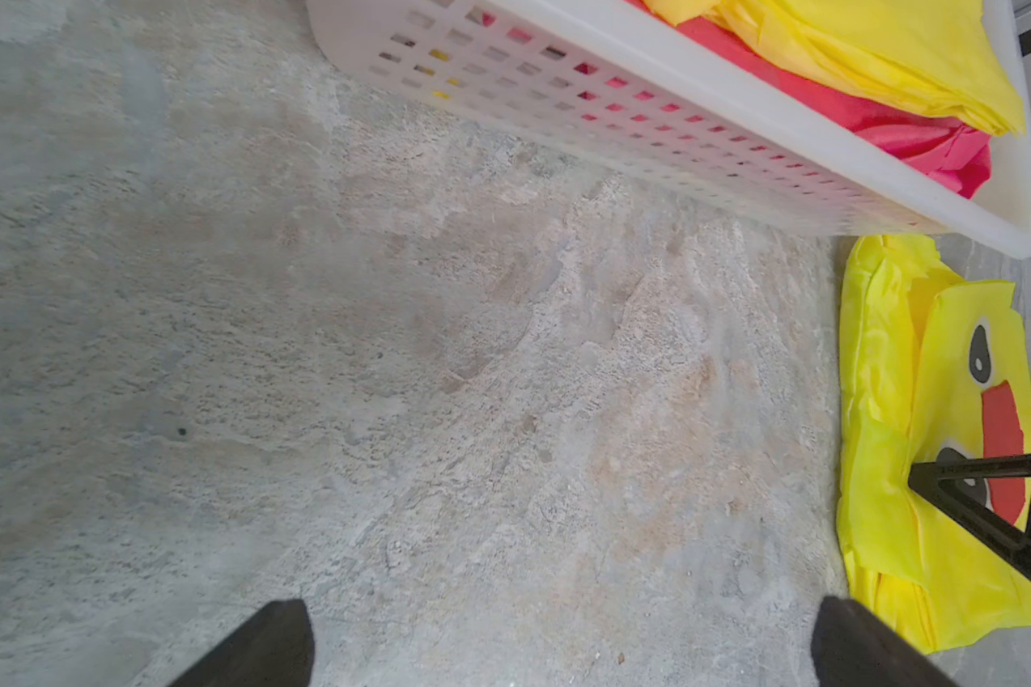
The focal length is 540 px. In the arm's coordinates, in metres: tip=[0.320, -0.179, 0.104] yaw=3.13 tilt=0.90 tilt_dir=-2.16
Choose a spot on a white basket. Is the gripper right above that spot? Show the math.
White basket: at (574, 71)
Spot straight below the gripper: (398, 536)
Offset right in the picture: about 0.014 m
Offset up in the picture: about 0.117 m
Picture right, in the arm's axes = (cos(yaw), sin(yaw)) = (cos(3.13), sin(3.13)) = (-1.000, 0.012)
Picture up, in the arm's axes = (-sin(yaw), cos(yaw)) = (-0.012, -1.000)
Move = offset right * picture right + offset up * picture up = 0.014 * (-1.000, 0.012) + 0.117 * (-0.012, -1.000) = (-0.015, -0.117) m
New position = tip + move = (0.320, -0.179) + (-0.015, -0.117) = (0.305, -0.296) m
Distance to move = sqrt((-0.015)^2 + (-0.117)^2) = 0.118 m
Lined up (within 0.02 m)? 0.118 >= 0.02, so no
